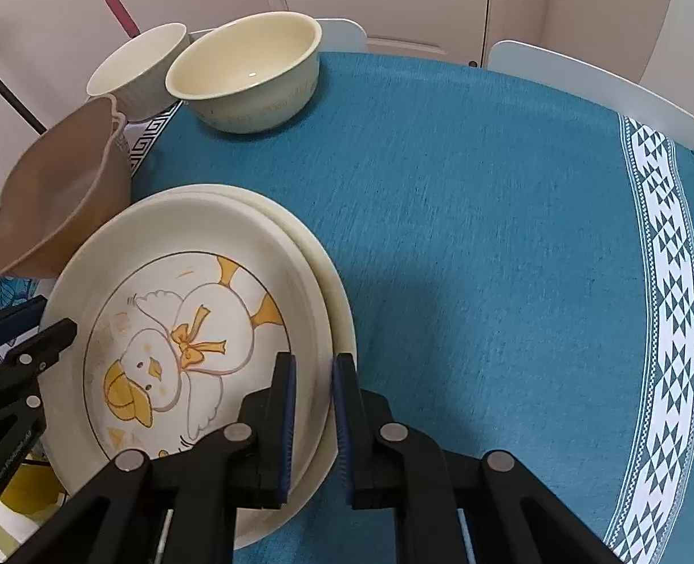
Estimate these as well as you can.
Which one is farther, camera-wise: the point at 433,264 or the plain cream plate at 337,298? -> The point at 433,264 is more distant.
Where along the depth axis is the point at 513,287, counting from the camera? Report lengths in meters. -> It's 0.180 meters away.
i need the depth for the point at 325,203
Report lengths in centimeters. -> That's 21.3 centimeters.
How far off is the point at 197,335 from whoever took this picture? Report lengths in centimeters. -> About 16.5 centimeters.
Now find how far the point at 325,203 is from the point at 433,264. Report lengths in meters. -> approx 0.076 meters
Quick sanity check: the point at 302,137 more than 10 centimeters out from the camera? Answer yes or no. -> Yes.
